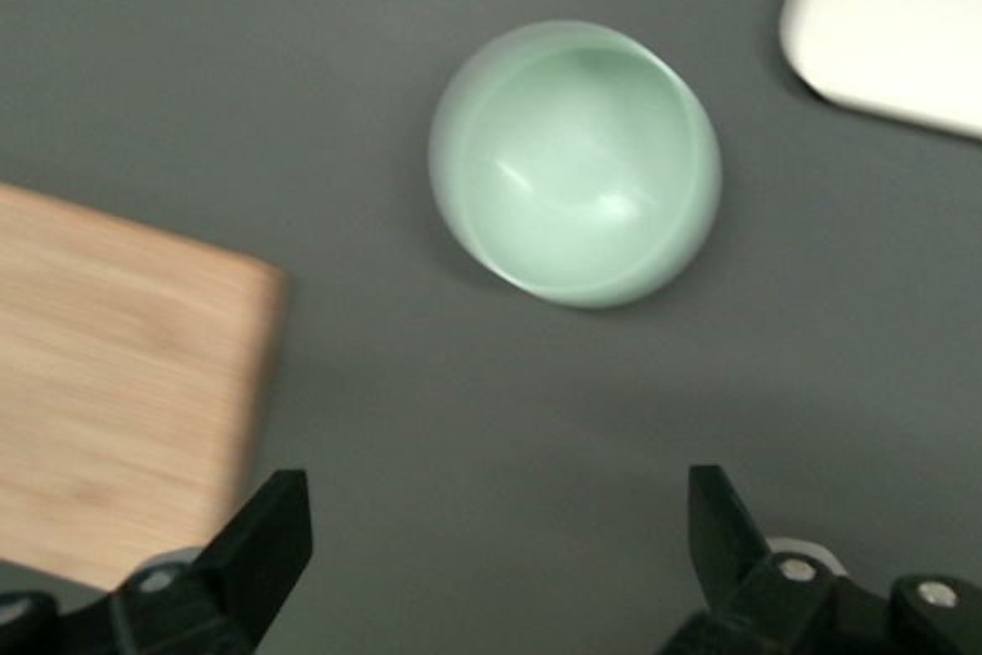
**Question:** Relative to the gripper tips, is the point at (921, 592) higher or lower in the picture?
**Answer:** lower

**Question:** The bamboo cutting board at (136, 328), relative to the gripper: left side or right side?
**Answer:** left

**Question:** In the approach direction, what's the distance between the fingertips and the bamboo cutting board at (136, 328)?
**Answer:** ~239 millimeters

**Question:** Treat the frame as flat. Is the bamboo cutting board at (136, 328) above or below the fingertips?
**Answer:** above

